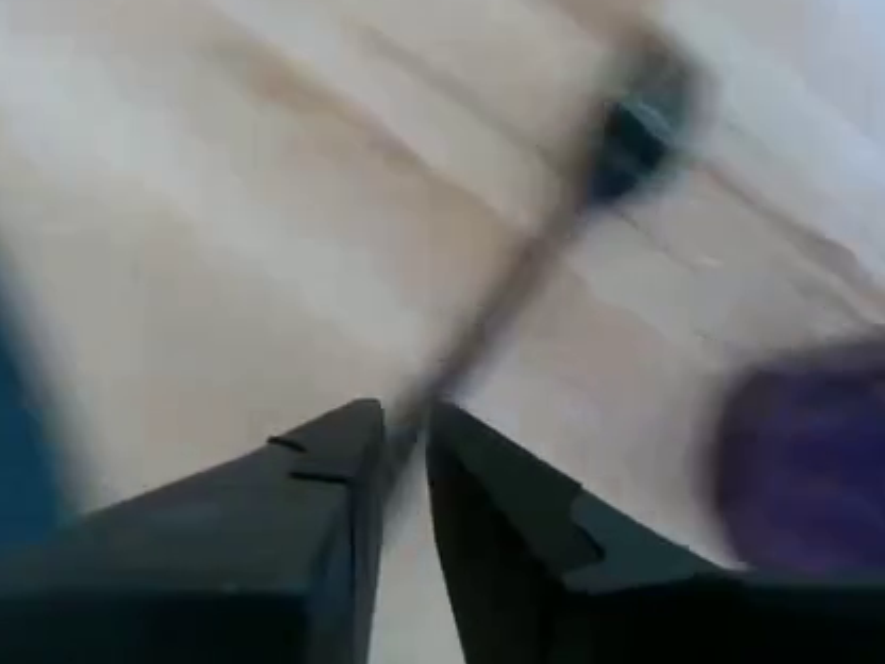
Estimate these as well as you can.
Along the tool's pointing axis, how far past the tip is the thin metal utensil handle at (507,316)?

5.4 cm.

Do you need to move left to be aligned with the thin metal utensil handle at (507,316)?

No.

